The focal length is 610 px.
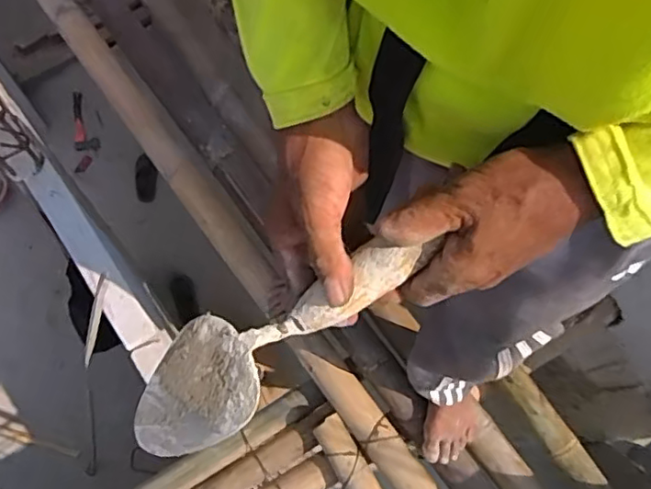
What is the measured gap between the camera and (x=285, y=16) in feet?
1.201

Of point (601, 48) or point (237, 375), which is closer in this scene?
point (601, 48)

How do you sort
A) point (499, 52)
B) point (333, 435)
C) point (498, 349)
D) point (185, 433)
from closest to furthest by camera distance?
point (499, 52) → point (185, 433) → point (498, 349) → point (333, 435)

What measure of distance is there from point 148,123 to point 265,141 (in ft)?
0.863

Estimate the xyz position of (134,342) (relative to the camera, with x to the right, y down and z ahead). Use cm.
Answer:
(-42.8, 21.8, 131.3)

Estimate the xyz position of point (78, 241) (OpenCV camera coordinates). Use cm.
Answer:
(-57.7, -0.6, 139.3)

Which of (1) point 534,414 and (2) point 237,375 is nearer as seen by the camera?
(2) point 237,375

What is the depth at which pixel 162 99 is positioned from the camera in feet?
4.524

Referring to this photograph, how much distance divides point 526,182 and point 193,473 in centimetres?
105.2

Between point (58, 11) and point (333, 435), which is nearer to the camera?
point (333, 435)

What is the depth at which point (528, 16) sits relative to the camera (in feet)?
0.903

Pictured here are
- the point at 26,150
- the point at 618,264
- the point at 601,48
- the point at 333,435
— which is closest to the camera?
the point at 601,48

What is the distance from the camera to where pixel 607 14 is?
245mm

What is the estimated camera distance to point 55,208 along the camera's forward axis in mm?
1379

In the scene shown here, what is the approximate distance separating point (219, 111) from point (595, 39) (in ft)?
3.906

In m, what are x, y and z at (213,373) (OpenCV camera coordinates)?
(-0.073, 0.084, 0.384)

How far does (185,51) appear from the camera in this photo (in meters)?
1.443

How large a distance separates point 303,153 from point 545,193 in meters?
0.135

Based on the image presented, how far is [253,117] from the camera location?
4.479ft

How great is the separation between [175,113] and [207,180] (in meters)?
0.179

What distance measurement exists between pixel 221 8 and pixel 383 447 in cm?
103.2

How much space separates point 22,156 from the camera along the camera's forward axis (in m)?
1.382

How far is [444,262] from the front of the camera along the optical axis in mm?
362
